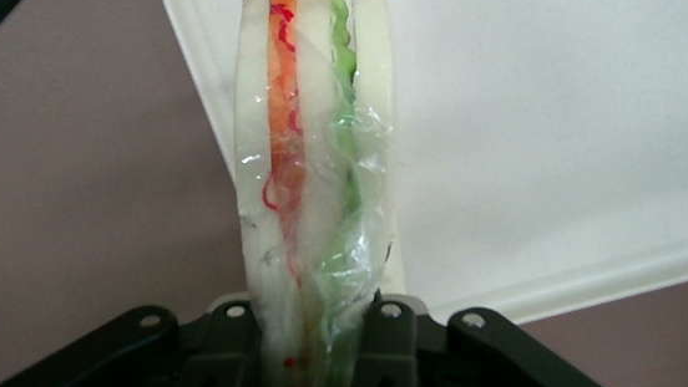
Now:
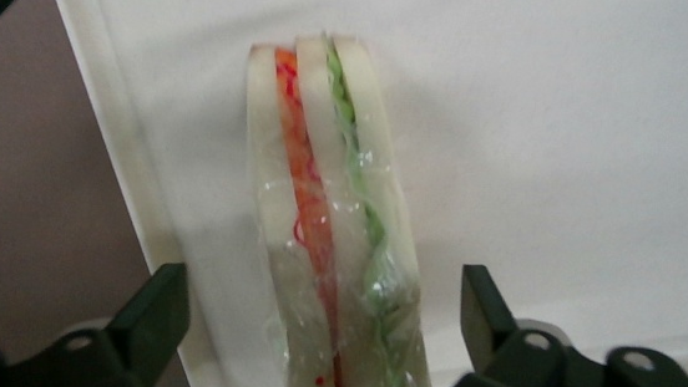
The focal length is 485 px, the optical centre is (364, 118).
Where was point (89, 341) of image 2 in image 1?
on the gripper
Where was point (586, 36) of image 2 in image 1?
[576, 2]
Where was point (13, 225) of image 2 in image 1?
[137, 203]
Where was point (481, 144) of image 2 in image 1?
[503, 97]
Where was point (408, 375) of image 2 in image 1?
moved
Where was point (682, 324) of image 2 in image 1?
[685, 230]
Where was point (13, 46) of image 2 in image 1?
[133, 59]
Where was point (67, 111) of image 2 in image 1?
[176, 105]
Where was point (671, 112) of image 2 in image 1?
[651, 55]
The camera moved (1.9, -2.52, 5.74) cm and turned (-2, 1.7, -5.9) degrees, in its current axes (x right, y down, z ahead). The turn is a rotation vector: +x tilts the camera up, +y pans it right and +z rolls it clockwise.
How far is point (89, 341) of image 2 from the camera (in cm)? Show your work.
Match in image 1: it moves with the camera, so can't triangulate
Depth ≈ 10.6 cm
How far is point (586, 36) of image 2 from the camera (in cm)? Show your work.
Match in image 1: (576, 2)
Lens distortion: small
Corrected for the turn = (576, 2) rotated by (2, -1.7, 5.9) degrees = (572, 7)
Shift in y = 7 - 36 = -29 px
Pixels from centre = 7 - 118 = -111 px
Depth = (focal length × move down - pixels from centre × move ahead) / shift = (485 × (-2.52) - (-111) × 5.74) / (-29) = (-1222.2 - (-637.14)) / (-29) = -585.06 / (-29) = 20.2 cm
